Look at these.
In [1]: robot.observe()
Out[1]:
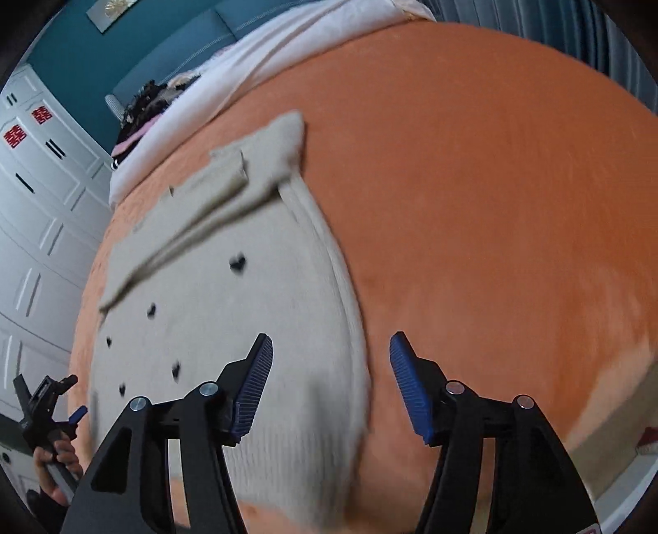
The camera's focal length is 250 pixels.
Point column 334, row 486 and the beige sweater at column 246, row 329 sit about 5.5 in from each other.
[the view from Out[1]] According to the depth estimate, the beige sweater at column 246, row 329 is 7.9 in from the camera.
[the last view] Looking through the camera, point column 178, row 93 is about 31.3 in away.
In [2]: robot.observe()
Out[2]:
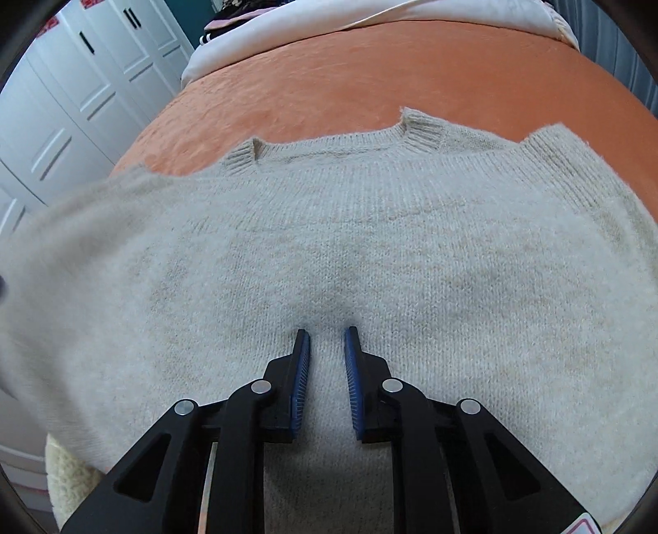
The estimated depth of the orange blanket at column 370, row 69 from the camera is 10.3 in.
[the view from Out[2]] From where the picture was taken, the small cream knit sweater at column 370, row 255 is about 4.8 in away.
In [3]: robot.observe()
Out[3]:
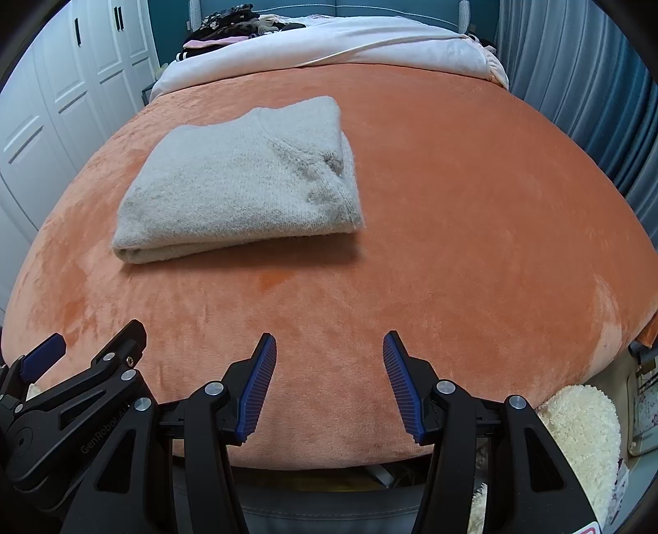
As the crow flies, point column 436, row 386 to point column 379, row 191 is 9.7 in.
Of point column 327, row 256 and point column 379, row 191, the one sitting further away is point column 379, row 191.
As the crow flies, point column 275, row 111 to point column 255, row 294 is 10.1 in.
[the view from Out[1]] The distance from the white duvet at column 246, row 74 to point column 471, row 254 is 38.1 in.
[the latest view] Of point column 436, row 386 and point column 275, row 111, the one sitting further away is point column 275, row 111.
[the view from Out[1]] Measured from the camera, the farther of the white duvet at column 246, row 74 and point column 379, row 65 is the white duvet at column 246, row 74.
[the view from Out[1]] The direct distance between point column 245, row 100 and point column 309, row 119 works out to 18.8 in.
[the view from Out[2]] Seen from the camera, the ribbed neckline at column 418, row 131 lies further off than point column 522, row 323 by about 3.0 in.
